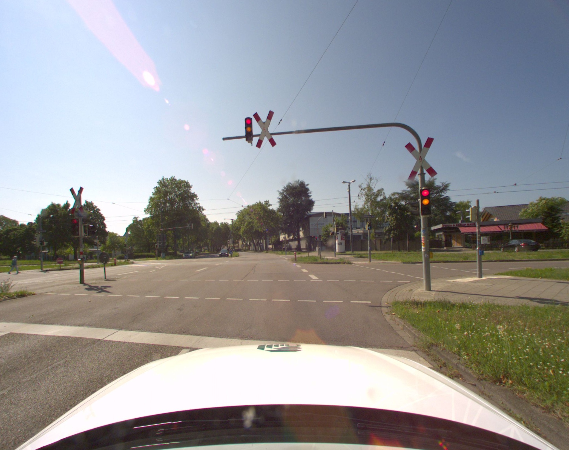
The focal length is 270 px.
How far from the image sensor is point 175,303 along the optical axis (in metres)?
6.95

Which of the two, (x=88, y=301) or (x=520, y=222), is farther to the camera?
(x=520, y=222)

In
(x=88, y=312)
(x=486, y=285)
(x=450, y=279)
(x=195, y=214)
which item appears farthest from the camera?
(x=195, y=214)

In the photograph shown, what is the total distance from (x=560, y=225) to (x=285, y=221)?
46.6 m

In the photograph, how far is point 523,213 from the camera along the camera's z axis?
1621 inches

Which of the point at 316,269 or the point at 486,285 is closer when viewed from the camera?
the point at 486,285

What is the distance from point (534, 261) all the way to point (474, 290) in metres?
12.0

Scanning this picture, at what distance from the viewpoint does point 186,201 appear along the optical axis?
60.2 m

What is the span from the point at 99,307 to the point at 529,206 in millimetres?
54638

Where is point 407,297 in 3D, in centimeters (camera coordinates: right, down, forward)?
(323, 189, 696)

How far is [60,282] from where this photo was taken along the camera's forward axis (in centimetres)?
1343

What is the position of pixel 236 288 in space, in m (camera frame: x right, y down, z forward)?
(-1.74, 2.26, 9.39)

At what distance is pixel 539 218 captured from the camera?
3833 centimetres

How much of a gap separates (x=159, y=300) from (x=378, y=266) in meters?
12.9

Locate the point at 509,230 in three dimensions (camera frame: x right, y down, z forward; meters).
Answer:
(30.99, 0.85, 37.73)

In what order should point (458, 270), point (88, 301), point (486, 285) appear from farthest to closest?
1. point (458, 270)
2. point (486, 285)
3. point (88, 301)

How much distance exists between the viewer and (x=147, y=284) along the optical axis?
36.9 ft

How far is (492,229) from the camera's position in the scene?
38.9 metres

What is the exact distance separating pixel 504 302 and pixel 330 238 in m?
48.7

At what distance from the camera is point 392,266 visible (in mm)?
16583

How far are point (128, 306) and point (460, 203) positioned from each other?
75.7 meters

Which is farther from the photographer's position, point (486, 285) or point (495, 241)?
point (495, 241)

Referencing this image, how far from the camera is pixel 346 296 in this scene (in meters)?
7.60
